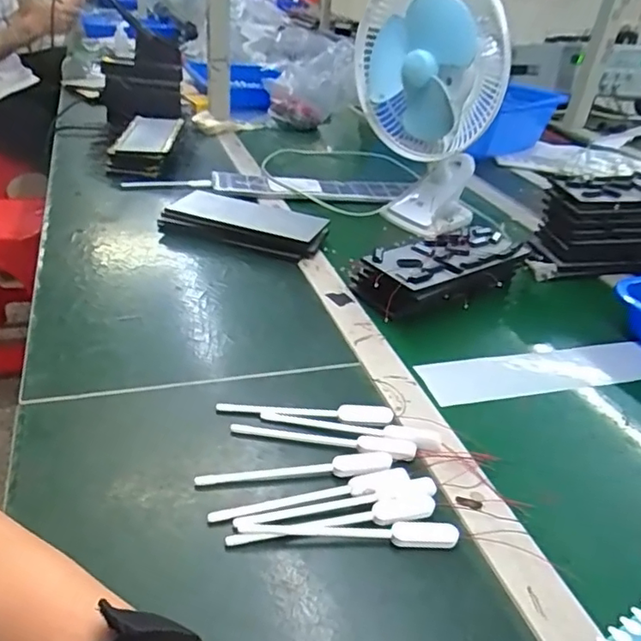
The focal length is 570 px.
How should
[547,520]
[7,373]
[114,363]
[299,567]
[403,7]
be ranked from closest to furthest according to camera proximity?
[299,567]
[547,520]
[114,363]
[403,7]
[7,373]

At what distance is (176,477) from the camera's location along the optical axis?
1.298ft

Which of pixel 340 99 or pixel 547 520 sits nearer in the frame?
pixel 547 520

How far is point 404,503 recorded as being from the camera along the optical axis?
15.20 inches

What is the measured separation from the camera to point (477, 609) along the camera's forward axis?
0.33 meters

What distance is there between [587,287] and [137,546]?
0.61 m

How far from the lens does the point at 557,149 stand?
3.799 feet

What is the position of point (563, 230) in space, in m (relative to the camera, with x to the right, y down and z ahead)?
(0.300, -0.110, 0.719)

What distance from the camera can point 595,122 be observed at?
1.60 meters

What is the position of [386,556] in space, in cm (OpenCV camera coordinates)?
(4.4, 15.6, 36.3)

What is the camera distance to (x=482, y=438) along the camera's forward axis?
0.47 m

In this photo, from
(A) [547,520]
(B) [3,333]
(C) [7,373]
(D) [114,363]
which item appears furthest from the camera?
(B) [3,333]

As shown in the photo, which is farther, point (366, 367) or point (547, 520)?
point (366, 367)

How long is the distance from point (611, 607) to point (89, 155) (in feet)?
2.96

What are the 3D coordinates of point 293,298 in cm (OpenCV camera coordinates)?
(-3.0, -2.4, 63.4)

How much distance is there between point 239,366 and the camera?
0.52m

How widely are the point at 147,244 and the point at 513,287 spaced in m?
0.47

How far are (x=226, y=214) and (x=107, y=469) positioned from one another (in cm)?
41.0

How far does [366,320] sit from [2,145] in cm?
166.8

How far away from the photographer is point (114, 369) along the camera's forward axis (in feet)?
1.63

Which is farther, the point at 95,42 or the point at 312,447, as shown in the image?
the point at 95,42

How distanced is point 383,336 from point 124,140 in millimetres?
582

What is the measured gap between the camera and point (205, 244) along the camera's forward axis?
0.72 m
